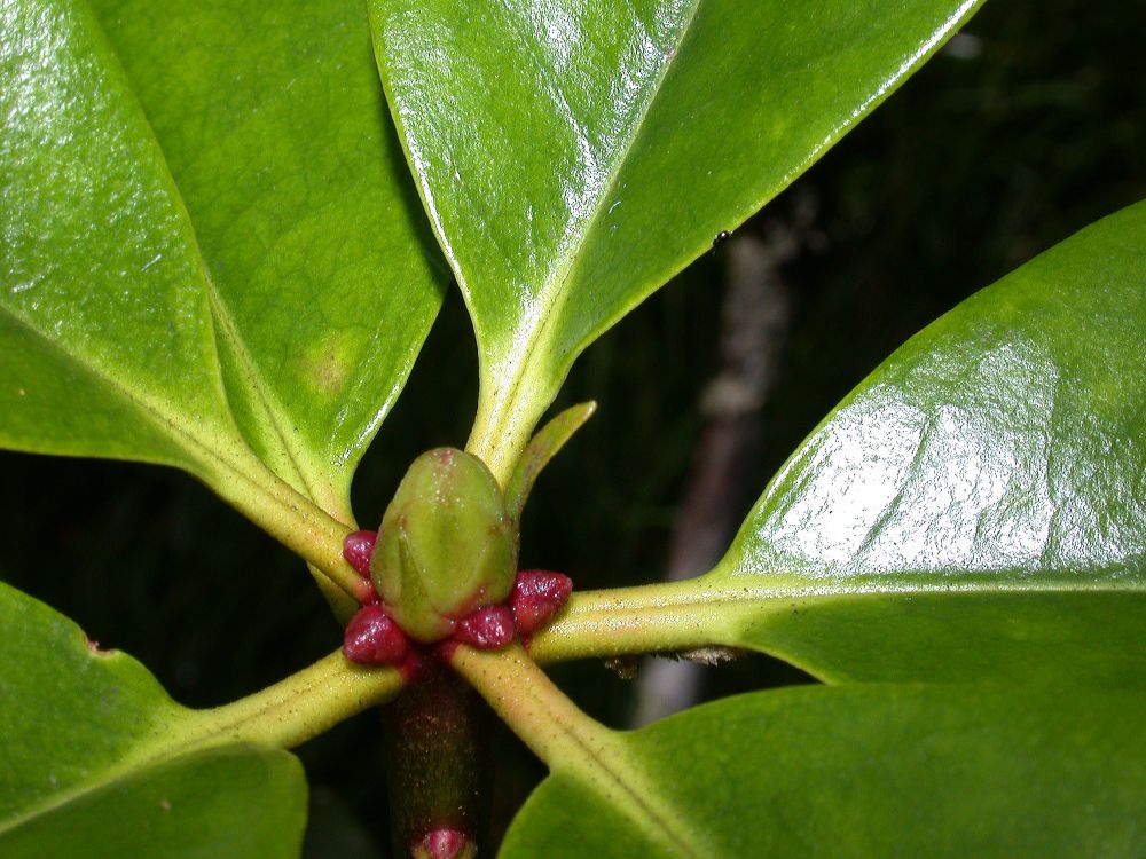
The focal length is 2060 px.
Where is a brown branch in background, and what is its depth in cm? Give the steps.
Location: (725, 432)
Opposite edges: (652, 720), (799, 203)
Apparent size = sqrt((799 - 652)**2 + (720 - 203)**2) = 537 px
Real size ~ 8.0 cm
Distance from the camera = focal length * real size / apparent size = 2060 * 8.0 / 537 = 30.7 cm
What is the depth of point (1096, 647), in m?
0.128
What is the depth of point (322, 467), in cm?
14.3
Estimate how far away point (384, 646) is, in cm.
12.5
